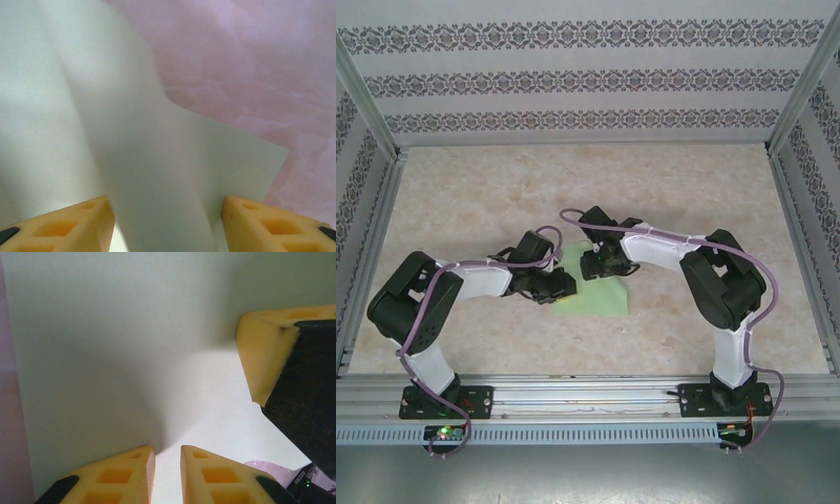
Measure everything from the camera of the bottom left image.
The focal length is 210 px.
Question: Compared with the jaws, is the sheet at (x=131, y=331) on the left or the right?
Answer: Left

